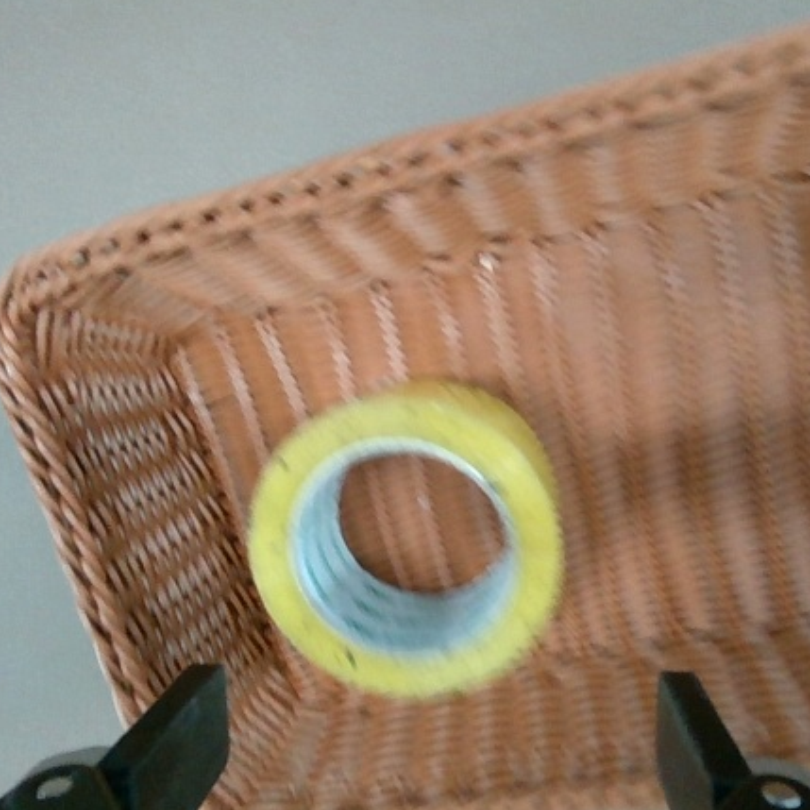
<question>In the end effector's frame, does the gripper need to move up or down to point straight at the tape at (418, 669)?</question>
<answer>down</answer>
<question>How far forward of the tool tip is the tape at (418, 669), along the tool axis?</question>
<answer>10.1 cm</answer>
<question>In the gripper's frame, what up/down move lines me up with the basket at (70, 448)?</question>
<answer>up 4.8 cm</answer>
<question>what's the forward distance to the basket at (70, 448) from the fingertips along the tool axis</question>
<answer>10.7 cm</answer>
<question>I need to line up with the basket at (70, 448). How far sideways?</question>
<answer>left 14.4 cm</answer>
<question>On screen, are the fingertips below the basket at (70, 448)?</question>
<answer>yes</answer>
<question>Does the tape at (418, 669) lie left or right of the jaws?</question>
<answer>left</answer>
